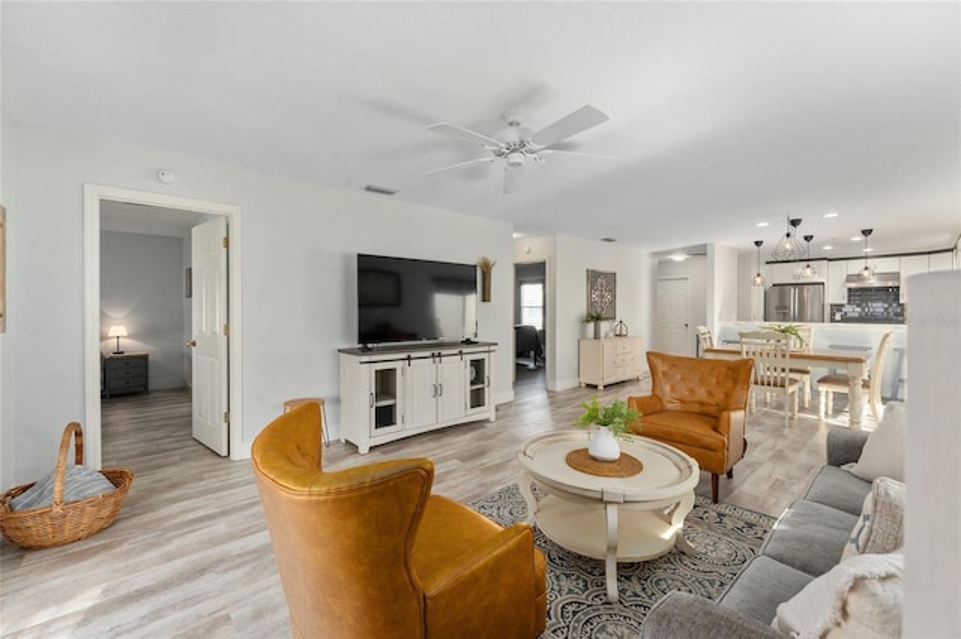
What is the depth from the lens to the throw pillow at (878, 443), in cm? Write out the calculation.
Edge pixels: (896, 402), (894, 479)
Real size parallel to the image plane ≈ 36.8 cm
Size in pixels = √((896 − 894)² + (479 − 402)²) = 77 px
Focal length ≈ 420 px
Distance from the camera = focal length × real size / size in pixels = 420 × 36.8 / 77 = 200.7 cm
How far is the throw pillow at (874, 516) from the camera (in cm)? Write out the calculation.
Edge pixels: (881, 477), (846, 559)
Real size parallel to the image plane ≈ 24.7 cm
Size in pixels = √((881 − 846)² + (559 − 477)²) = 89 px
Distance from the camera = focal length × real size / size in pixels = 420 × 24.7 / 89 = 116.6 cm
